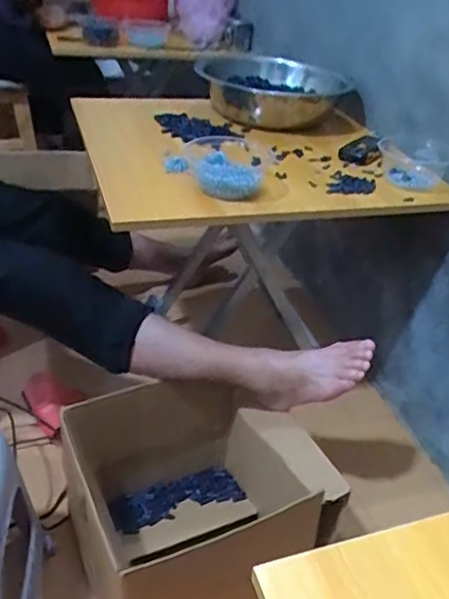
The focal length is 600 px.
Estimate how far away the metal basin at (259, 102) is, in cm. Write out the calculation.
Endpoints: (195, 71), (353, 87)
Actual span ≈ 35.7 cm
Apparent span = sqrt((353 - 195)^2 + (87 - 71)^2) = 159 px
Depth = focal length * actual span / apparent span = 600 * 35.7 / 159 = 134.7 cm
